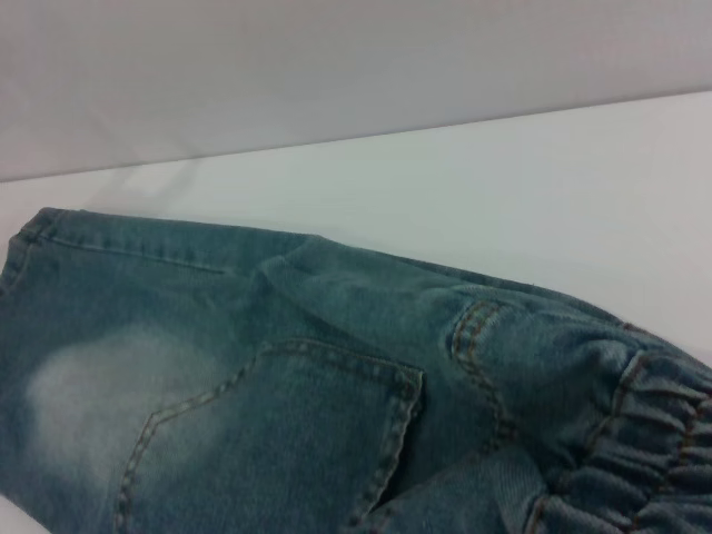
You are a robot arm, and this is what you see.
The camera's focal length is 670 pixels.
From where this photo was taken, how far away is the pocket at (279, 435) in inches? Just the number.
=> 11.4
What distance is there between the pocket at (279, 435) and point (465, 128) in inches? Just the number.
=> 7.7
From the camera's point of view, is point (475, 436) more than 20 in away?
=> no
